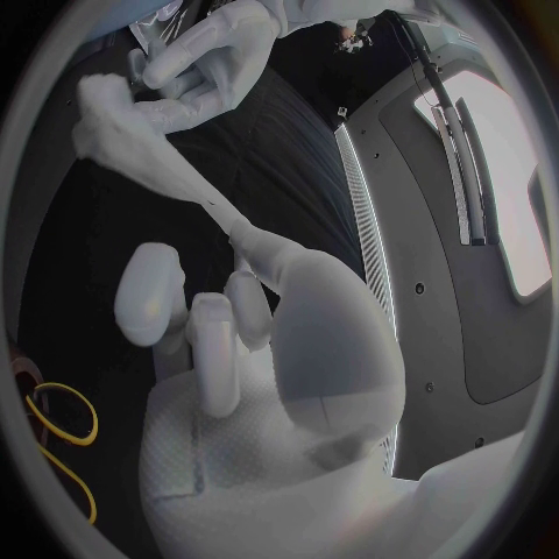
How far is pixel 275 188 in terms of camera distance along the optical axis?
0.82m

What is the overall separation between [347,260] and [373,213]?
0.64 m

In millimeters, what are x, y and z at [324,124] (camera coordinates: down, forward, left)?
(-1836, 1822, -733)

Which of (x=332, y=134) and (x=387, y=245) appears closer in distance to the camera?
(x=387, y=245)

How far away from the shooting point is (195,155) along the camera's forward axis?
54.6 centimetres

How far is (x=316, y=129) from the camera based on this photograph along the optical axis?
4.938 feet

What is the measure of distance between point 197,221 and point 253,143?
22.44 inches

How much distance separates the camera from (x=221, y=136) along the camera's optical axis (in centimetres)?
65.0

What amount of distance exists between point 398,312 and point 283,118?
1.68 m

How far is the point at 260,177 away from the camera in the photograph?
0.76 m

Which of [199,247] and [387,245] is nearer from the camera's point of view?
[199,247]

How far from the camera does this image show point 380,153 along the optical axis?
1.39m

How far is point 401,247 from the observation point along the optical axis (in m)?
1.16

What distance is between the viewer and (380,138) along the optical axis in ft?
4.55

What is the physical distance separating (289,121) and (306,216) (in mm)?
820

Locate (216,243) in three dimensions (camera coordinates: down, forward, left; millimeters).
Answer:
(-99, 526, 207)

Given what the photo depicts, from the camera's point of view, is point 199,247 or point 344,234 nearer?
point 199,247

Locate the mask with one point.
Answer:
(151,151)
